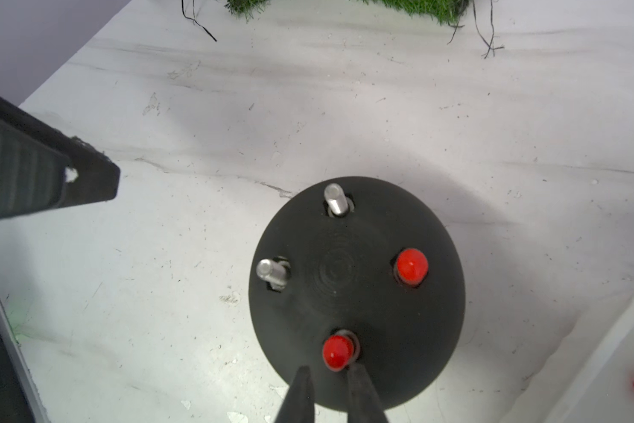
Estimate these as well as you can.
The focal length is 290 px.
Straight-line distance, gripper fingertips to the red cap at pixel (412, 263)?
4.7 cm
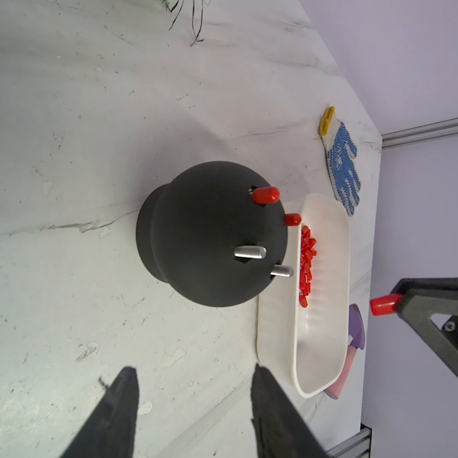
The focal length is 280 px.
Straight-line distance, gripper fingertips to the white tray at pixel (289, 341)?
26.8 cm
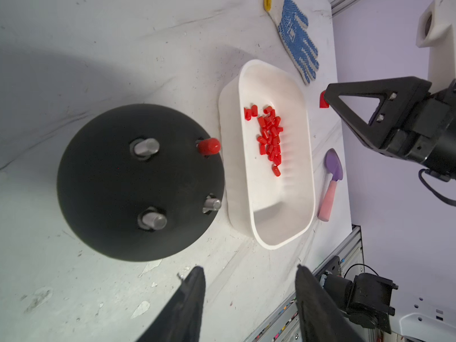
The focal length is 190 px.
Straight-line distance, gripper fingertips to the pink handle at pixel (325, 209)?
42.8 cm
